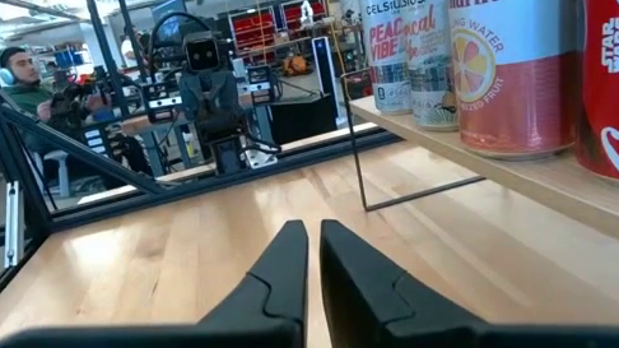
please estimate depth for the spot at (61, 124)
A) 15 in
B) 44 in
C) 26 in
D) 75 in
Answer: D) 75 in
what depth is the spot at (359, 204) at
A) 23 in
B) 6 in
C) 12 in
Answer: A) 23 in
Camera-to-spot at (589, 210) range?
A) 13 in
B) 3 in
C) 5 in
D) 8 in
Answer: D) 8 in
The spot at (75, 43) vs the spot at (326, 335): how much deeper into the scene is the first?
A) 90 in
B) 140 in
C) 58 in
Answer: B) 140 in
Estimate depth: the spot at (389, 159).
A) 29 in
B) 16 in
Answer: A) 29 in
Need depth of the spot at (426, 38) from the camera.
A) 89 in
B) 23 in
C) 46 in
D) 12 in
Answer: D) 12 in
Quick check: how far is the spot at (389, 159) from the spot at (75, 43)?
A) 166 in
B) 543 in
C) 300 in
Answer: A) 166 in
